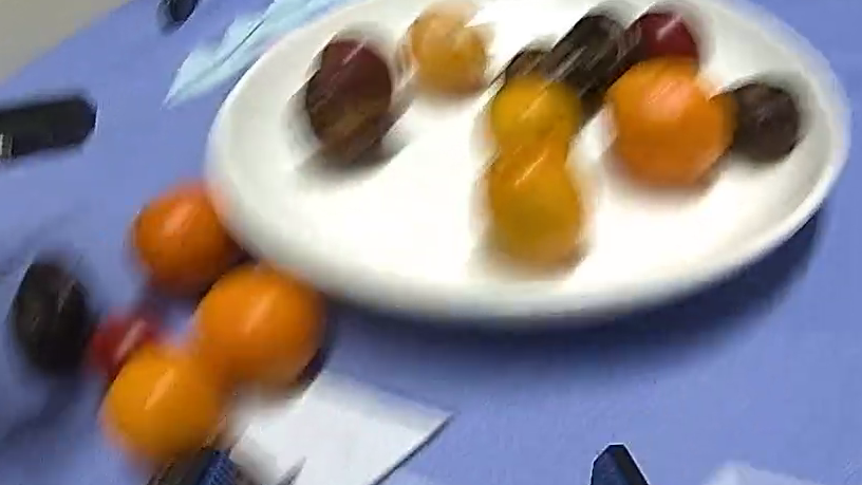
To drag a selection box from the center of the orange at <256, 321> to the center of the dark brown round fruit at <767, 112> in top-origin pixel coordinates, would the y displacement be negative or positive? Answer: Negative.
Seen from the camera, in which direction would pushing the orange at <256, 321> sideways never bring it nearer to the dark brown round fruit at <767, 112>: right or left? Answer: Left.
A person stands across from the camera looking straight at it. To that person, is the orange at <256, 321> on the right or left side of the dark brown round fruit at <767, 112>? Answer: Right.
